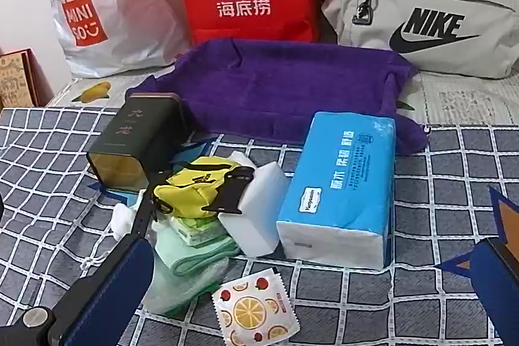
1. need width of the blue tissue pack
No need to be exact.
Roughly 9 cm.
2. Which is nearer to the camera, would you say: the fruit-print packet or the purple fleece towel @ (248, 88)?
The fruit-print packet.
